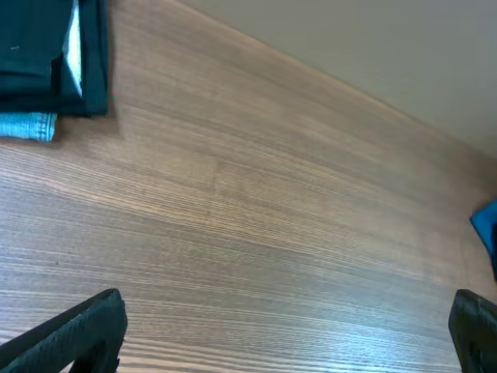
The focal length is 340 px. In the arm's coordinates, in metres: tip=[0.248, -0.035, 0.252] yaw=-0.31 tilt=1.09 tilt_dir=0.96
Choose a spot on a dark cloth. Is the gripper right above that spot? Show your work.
Dark cloth: at (15, 76)
Where the gripper would land: (139, 364)
Gap right in the image ≈ -0.158 m
Gap up in the image ≈ 0.206 m
Image right, in the arm's axes = (cos(yaw), sin(yaw)) = (cos(-0.31), sin(-0.31)) = (0.952, -0.305)
Image up, in the arm's axes = (-sin(yaw), cos(yaw)) = (0.305, 0.952)
Move = gap right × image right + gap up × image up = -0.158 × (0.952, -0.305) + 0.206 × (0.305, 0.952) = (-0.088, 0.244) m
Target = tip + move = (0.248, -0.035) + (-0.088, 0.244) = (0.160, 0.209) m
Length of the move = √((-0.088)² + 0.244²) = 0.259 m
Lined up (within 0.02 m)? 0.259 ≥ 0.02, so no
